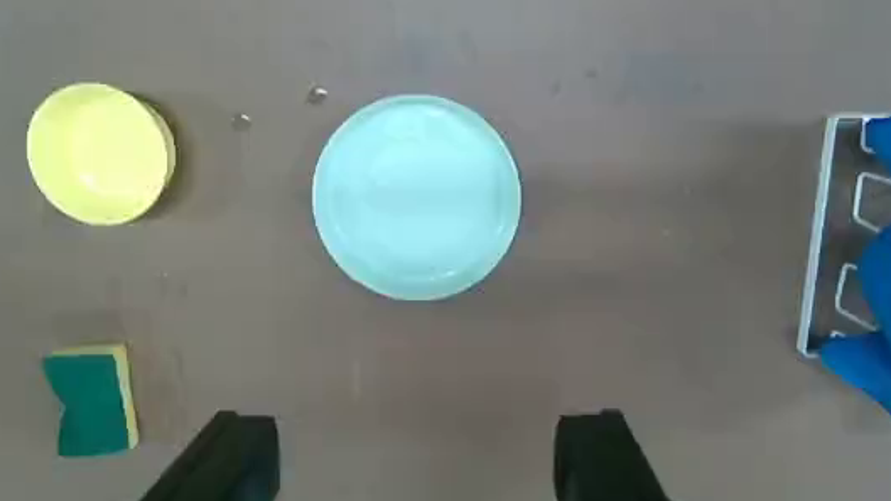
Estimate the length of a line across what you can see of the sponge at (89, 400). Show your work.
Actual span ~ 6.2 cm
Endpoints: (64, 404), (130, 395)
Span in pixels = sqrt((130 - 64)**2 + (404 - 395)**2) = 67 px
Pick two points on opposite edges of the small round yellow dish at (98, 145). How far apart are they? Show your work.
Actual span ~ 11.6 cm
Endpoints: (61, 211), (132, 97)
Span in pixels = sqrt((132 - 61)**2 + (211 - 97)**2) = 134 px
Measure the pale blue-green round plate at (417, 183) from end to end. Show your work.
Actual span ~ 18.3 cm
Endpoints: (313, 197), (520, 197)
Span in pixels = 520 - 313 = 207 px
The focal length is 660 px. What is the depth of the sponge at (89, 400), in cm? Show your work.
Distance = focal length * actual span / span in pixels = 660 * 6.2 / 67 = 61.1 cm
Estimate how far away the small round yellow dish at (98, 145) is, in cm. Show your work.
Distance = focal length * actual span / span in pixels = 660 * 11.6 / 134 = 57.1 cm
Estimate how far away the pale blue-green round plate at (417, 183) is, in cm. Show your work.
Distance = focal length * actual span / span in pixels = 660 * 18.3 / 207 = 58.3 cm
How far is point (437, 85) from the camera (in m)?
0.574
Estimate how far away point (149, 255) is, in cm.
60.9
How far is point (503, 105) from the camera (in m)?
0.577
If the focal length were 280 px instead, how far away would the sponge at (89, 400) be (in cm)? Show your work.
Distance = focal length * actual span / span in pixels = 280 * 6.2 / 67 = 25.9 cm
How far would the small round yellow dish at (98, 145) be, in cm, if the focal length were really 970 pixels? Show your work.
Distance = focal length * actual span / span in pixels = 970 * 11.6 / 134 = 84.0 cm
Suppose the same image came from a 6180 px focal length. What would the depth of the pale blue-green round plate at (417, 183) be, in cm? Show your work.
Distance = focal length * actual span / span in pixels = 6180 * 18.3 / 207 = 546.3 cm
